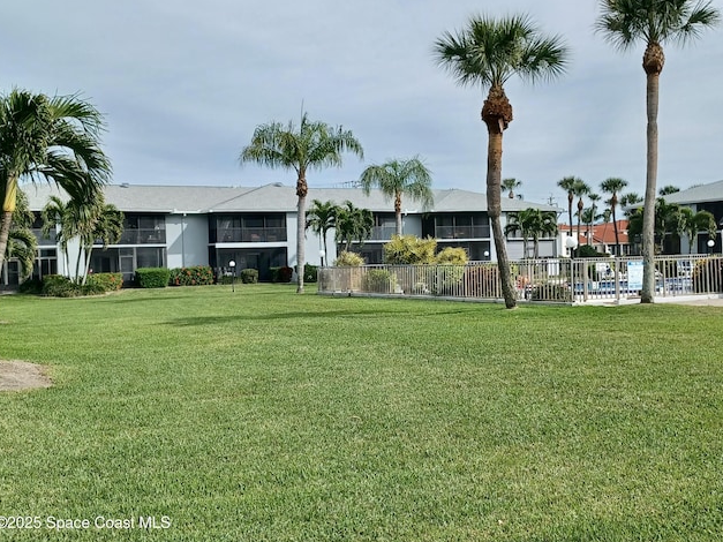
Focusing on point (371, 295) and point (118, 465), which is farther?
point (371, 295)

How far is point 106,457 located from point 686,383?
563 centimetres

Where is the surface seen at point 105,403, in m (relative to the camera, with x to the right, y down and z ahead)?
(-2.64, 1.36, 7.27)

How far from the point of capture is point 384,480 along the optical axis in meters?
4.59

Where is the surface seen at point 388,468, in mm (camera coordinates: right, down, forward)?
(182, 1357, 4835)

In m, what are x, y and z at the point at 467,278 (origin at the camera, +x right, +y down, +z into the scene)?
(3.51, 0.25, 23.27)

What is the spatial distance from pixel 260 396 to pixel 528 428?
2954mm

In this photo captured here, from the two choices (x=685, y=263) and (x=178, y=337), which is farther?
(x=685, y=263)

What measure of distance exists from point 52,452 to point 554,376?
17.2 feet

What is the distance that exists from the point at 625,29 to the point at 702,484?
1642 centimetres

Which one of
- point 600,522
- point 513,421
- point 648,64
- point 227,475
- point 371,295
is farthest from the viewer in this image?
point 371,295

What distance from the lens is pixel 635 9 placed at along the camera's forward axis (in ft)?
57.4

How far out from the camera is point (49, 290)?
121 feet

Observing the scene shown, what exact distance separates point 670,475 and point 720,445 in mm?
861

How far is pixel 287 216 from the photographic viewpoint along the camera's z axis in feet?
163

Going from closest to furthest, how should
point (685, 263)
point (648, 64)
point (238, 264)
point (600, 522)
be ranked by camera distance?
point (600, 522)
point (648, 64)
point (685, 263)
point (238, 264)

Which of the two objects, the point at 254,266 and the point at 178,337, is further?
the point at 254,266

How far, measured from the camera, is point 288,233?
4936 centimetres

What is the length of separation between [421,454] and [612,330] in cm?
815

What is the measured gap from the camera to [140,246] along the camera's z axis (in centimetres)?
4604

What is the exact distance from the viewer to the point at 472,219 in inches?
2076

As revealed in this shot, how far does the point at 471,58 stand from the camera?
17962mm

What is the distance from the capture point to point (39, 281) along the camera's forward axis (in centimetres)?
3964
